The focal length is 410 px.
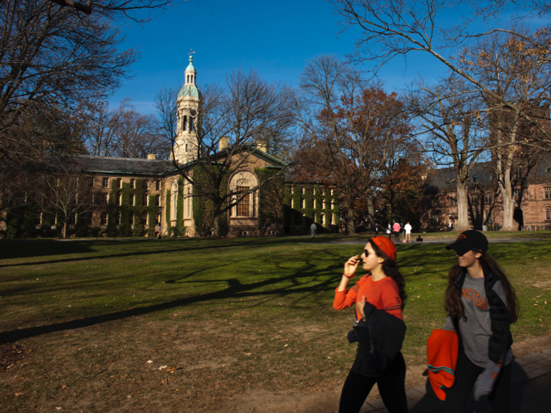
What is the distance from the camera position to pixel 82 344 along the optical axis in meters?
6.11

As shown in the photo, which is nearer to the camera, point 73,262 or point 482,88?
point 482,88

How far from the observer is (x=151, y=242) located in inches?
1255

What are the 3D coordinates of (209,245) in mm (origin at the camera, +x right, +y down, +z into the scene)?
(-4226, 2512, 26043)

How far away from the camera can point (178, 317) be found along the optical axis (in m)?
7.86

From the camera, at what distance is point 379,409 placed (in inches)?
160

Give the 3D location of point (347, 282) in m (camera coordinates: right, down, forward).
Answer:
(0.60, 0.63, 3.40)

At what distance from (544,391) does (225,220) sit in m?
41.0

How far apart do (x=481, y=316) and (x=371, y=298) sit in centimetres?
83

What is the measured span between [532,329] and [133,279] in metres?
10.6

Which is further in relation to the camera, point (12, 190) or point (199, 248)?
point (12, 190)

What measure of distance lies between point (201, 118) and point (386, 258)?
32.3 m

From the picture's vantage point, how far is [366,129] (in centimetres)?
3851

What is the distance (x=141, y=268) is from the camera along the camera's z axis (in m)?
15.5

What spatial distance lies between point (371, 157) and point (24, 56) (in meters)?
31.8

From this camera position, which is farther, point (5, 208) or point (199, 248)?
point (5, 208)

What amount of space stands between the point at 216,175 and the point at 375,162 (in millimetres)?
16135

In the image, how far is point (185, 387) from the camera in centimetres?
458

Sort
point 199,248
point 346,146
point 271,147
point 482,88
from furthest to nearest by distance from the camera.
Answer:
point 346,146 > point 271,147 > point 199,248 > point 482,88

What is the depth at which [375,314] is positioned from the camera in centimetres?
283

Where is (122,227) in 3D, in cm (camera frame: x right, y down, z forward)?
(-2119, 285, 5682)

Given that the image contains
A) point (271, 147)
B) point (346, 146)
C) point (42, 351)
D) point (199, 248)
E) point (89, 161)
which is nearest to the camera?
point (42, 351)

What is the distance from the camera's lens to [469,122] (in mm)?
12498
